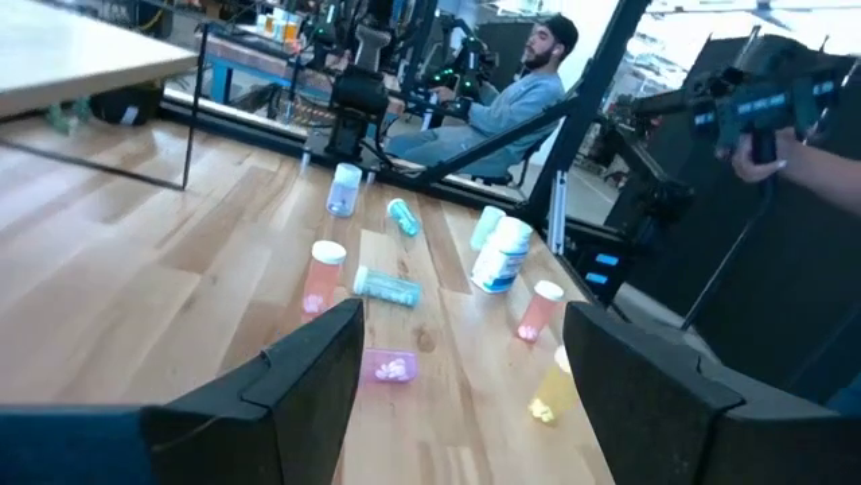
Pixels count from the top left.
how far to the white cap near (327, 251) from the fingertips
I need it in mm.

258

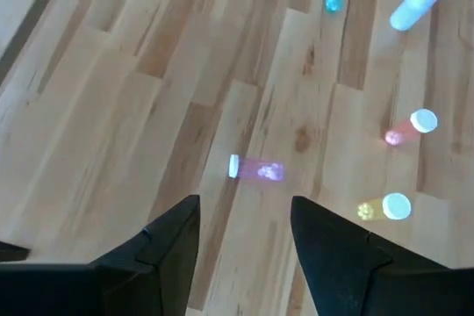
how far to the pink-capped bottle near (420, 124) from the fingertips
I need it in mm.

302

